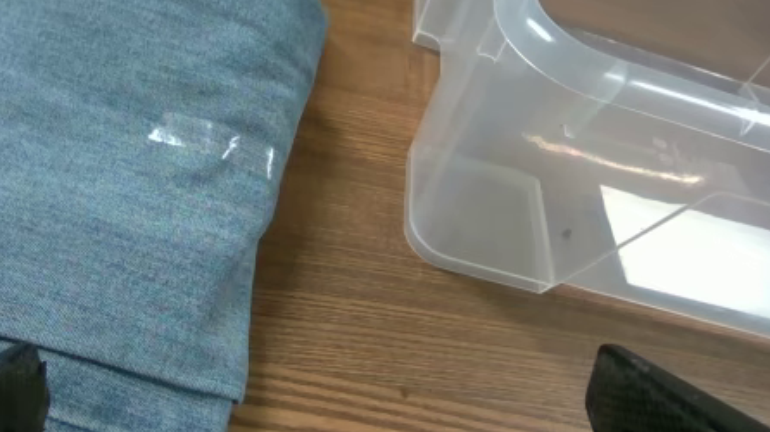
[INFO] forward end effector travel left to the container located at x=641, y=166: 4.2 inches.
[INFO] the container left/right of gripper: Right.
